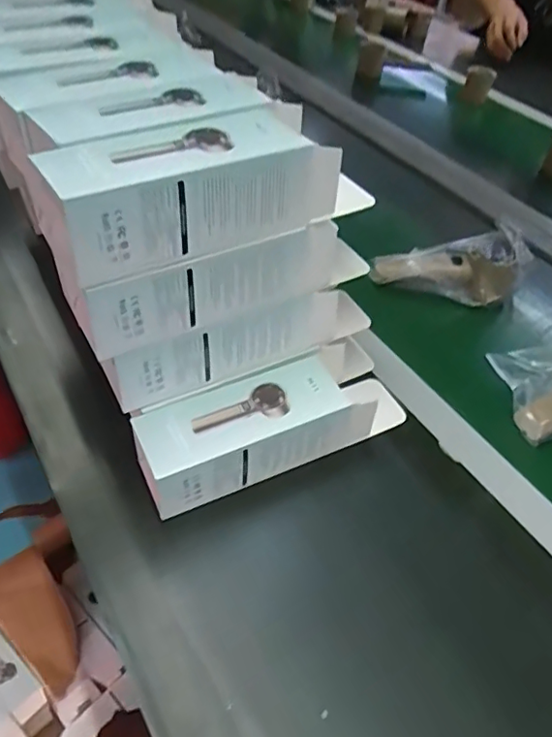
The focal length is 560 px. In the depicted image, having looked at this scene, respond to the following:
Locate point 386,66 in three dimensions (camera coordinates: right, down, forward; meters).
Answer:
(0.236, -0.642, 1.196)

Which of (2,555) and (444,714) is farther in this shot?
(2,555)

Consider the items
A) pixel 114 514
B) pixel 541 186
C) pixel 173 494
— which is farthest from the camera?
pixel 541 186

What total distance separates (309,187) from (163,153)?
0.098 m

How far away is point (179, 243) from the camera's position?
1.138 feet

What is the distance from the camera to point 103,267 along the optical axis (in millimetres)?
323

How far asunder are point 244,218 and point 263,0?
188.7cm

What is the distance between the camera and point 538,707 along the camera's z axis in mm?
383

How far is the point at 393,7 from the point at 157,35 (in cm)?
112.0

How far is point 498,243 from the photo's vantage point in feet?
2.045

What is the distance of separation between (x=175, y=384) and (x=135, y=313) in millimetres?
81

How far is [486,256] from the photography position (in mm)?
619

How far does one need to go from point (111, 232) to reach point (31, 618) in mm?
918

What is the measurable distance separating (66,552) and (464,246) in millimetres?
852

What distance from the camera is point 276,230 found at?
38.3 cm

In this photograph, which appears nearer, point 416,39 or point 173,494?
point 173,494

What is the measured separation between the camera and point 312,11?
1.572 m

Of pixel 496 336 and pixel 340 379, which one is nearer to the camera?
pixel 340 379

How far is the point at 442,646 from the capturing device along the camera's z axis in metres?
0.414

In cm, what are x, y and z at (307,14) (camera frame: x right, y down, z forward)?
(8.9, -100.0, 158.7)

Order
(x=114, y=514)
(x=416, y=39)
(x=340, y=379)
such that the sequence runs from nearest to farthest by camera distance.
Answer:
(x=114, y=514)
(x=340, y=379)
(x=416, y=39)

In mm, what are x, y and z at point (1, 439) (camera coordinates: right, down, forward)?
(-639, 166, 1307)

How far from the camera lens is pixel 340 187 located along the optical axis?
0.399 meters
